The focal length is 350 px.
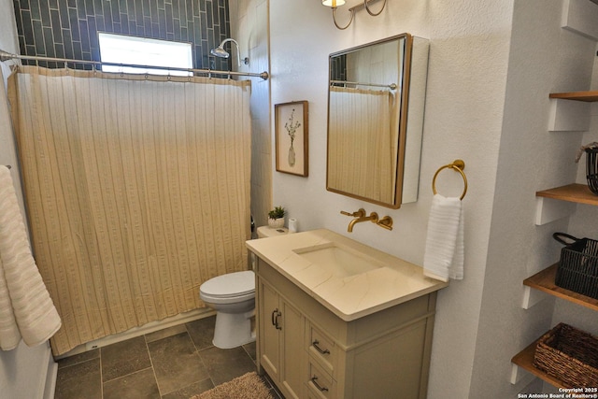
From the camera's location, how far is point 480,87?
125 cm

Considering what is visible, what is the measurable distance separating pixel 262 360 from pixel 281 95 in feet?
5.78

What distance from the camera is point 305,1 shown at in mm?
2115

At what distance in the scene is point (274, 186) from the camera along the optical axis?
2764mm

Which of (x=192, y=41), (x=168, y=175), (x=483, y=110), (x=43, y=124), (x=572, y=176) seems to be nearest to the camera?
(x=483, y=110)

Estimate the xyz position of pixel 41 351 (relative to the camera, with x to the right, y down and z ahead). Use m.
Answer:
(-1.50, 0.89, 2.01)

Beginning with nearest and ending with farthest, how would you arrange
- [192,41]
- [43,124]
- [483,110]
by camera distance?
[483,110] < [43,124] < [192,41]

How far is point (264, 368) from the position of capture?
6.59 ft

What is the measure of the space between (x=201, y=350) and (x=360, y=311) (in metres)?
1.62

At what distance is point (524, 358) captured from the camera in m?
1.56

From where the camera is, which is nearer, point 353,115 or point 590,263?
point 590,263

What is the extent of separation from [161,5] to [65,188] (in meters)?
1.69

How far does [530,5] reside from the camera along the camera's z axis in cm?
118

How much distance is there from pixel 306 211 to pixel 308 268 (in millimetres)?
829

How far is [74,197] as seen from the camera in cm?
223

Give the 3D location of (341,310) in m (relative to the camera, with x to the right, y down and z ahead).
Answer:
(0.15, 0.39, 1.21)

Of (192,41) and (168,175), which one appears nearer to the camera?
(168,175)

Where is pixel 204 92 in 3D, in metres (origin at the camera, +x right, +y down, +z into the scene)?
(-0.69, -0.78, 2.52)

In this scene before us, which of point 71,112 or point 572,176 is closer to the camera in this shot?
point 572,176

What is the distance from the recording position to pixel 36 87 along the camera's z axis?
202 cm

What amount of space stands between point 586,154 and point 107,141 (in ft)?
8.50

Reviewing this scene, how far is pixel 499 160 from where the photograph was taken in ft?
4.03

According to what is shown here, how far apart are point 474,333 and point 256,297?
1.14 meters
